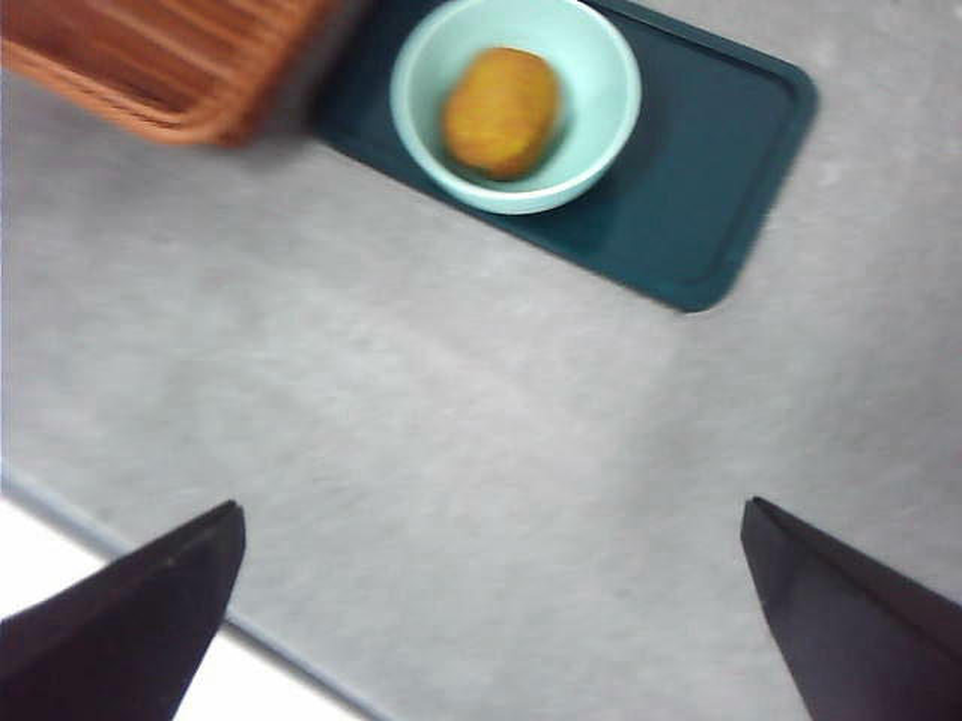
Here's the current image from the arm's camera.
Q1. One statement says the plate @ x=707, y=194 is right of the image centre; another says it is left. Which should be rejected, the second or the first?
A1. The second.

Q2. If a pan meant to centre the plate @ x=707, y=194 went the wrong way, which edge of the view would the plate @ x=707, y=194 drift toward, right or left?
A2. Right.

Q3. If the brown wicker basket @ x=166, y=62 were pushed directly away from the centre of the photo, which way would it move in the image, left or right?
A3. Left.

